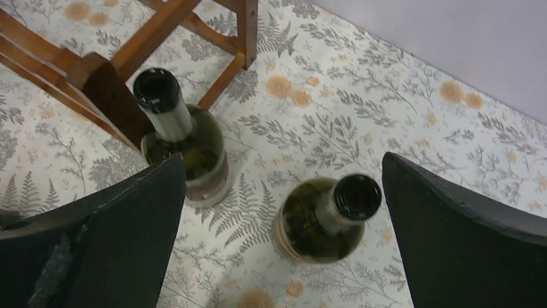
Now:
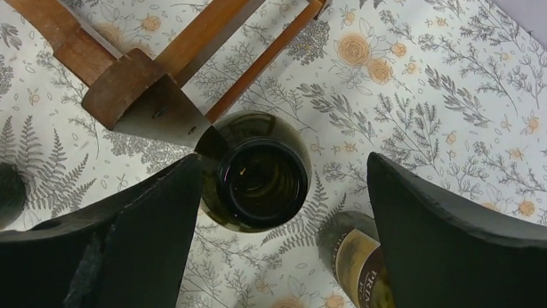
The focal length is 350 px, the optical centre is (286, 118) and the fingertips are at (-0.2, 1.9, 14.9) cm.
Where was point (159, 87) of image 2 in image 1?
[107, 72]
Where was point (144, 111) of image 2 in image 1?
[101, 91]
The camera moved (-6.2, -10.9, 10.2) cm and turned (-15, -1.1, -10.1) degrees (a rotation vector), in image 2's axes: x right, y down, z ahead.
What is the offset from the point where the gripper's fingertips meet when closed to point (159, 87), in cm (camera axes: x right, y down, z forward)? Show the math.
Match in image 1: (107, 72)
Lens distortion: small
With the camera's turn undone = (107, 72) rotated by (15, 1.1, 10.1) degrees = (121, -59)
Parallax in y = -59 - 87 = -146 px
Pixels from centre = -59 - 118 = -177 px
Depth = (focal length * move down - pixels from centre * move ahead) / parallax = (350 * (-10.9) - (-177) * 10.2) / (-146) = (-3815 - (-1805.4)) / (-146) = -2009.6 / (-146) = 13.8 cm
Right of the camera = (x - centre x) * depth / focal length = (159 - 286) * 13.8 / 350 = -5.0 cm
Down from the camera = (y - centre y) * depth / focal length = (87 - 118) * 13.8 / 350 = -1.2 cm
Offset = (right, down, depth) - fingertips = (-5.0, -1.2, 13.8) - (-0.2, 1.9, 14.9) = (-4.8, -3.1, -1.1) cm
Between the fingers? no
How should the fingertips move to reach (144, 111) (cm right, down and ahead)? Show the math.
Match in image 1: (101, 91)
Lens distortion: small
With the camera's turn undone = (101, 91) rotated by (15, 1.1, 10.1) degrees = (113, -39)
Parallax in y = -39 - 111 = -150 px
Pixels from centre = -39 - 118 = -157 px
Depth = (focal length * move down - pixels from centre * move ahead) / parallax = (350 * (-10.9) - (-157) * 10.2) / (-150) = (-3815 - (-1601.4)) / (-150) = -2213.6 / (-150) = 14.8 cm
Right of the camera = (x - centre x) * depth / focal length = (144 - 286) * 14.8 / 350 = -6.0 cm
Down from the camera = (y - centre y) * depth / focal length = (111 - 118) * 14.8 / 350 = -0.3 cm
Offset = (right, down, depth) - fingertips = (-6.0, -0.3, 14.8) - (-0.2, 1.9, 14.9) = (-5.8, -2.2, -0.1) cm
Between the fingers? no
